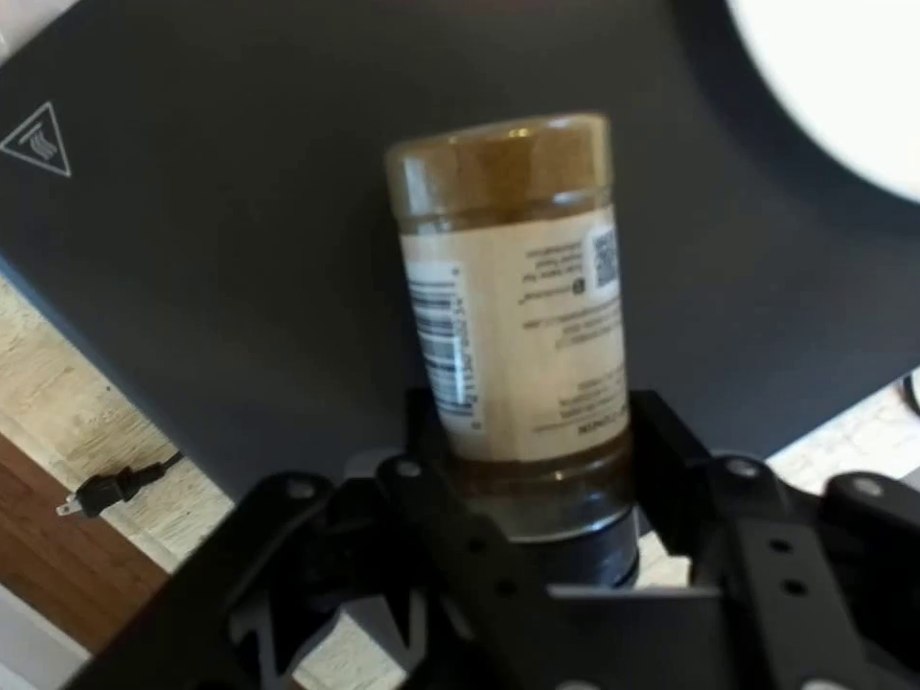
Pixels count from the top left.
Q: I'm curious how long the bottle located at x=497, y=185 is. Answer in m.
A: 0.081
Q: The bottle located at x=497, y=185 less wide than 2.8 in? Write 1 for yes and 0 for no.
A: 1
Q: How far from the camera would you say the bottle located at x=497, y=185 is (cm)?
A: 12.4
